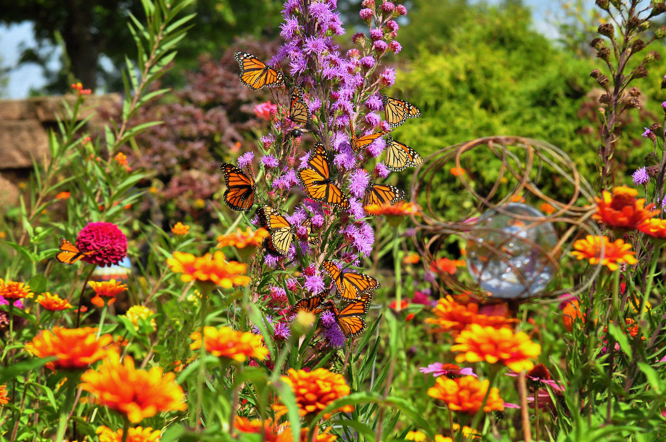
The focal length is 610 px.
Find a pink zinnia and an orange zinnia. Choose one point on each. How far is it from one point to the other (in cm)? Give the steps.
Pink zinnia: at (102, 243), depth ≈ 74.7 cm
Orange zinnia: at (134, 389), depth ≈ 46.9 cm
Offset in the image plane ≈ 16.5 cm
Depth offset = 74.7 - 46.9 = 27.8 cm
Distance = √(offset in the image plane² + depth offset²) = √(16.5² + 27.8²) = 32.3 cm
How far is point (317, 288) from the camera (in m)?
0.70
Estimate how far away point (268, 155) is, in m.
0.81
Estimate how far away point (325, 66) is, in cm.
74.4
